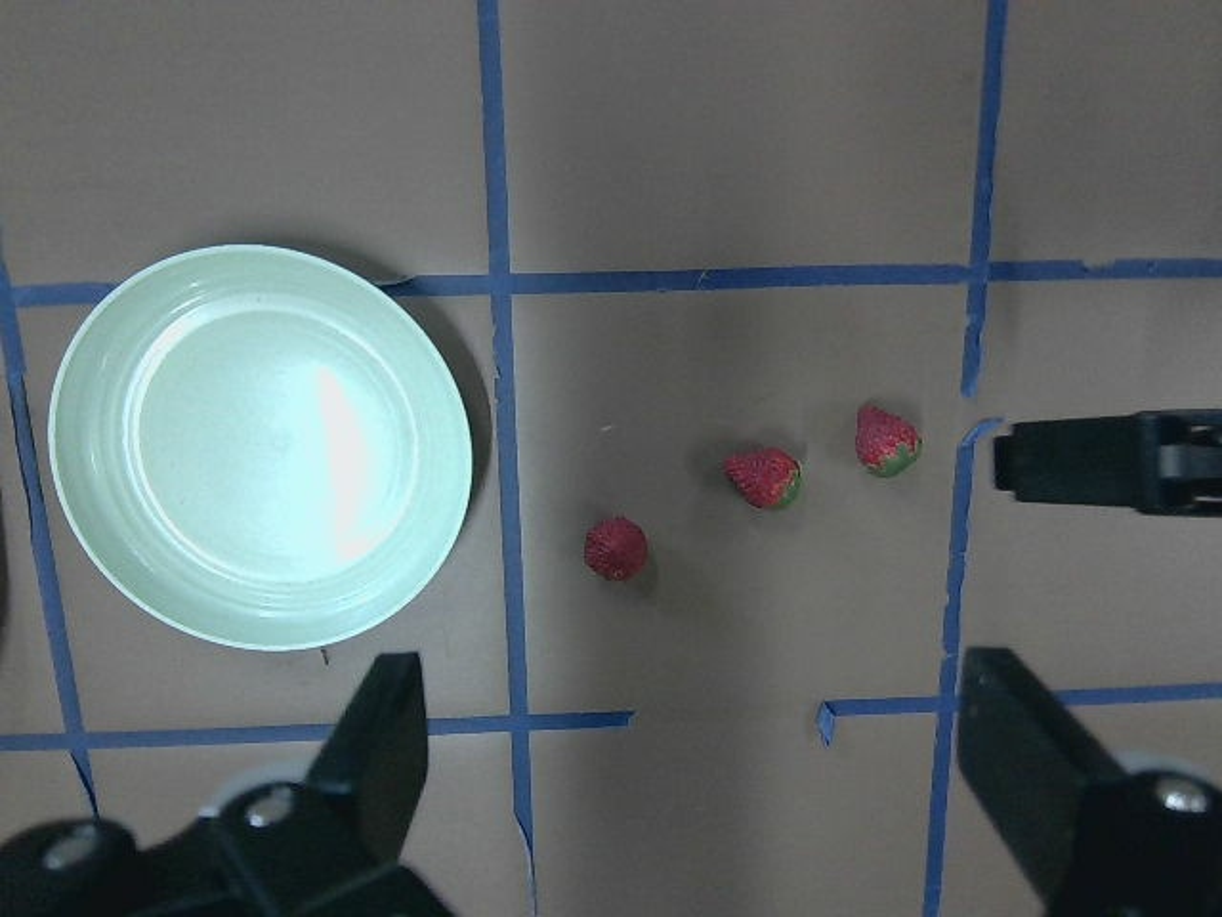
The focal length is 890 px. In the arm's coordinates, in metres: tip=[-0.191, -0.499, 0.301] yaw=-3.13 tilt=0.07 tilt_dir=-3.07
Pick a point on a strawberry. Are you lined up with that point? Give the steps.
Strawberry: at (766, 476)
Going straight down, the gripper lands at: (621, 413)
Gap right in the picture ≈ 0.070 m
Gap up in the picture ≈ -0.029 m
Picture right, in the arm's axes = (cos(yaw), sin(yaw)) = (cos(-3.13), sin(-3.13)) = (-1.000, -0.012)
Picture up, in the arm's axes = (-sin(yaw), cos(yaw)) = (0.012, -1.000)
Move = gap right * picture right + gap up * picture up = 0.070 * (-1.000, -0.012) + (-0.029) * (0.012, -1.000) = (-0.070, 0.028) m
Goal = tip + move = (-0.191, -0.499) + (-0.070, 0.028) = (-0.261, -0.471) m
Length of the move = sqrt((-0.070)^2 + 0.028^2) = 0.075 m
Lined up (within 0.02 m)? 0.075 >= 0.02, so no
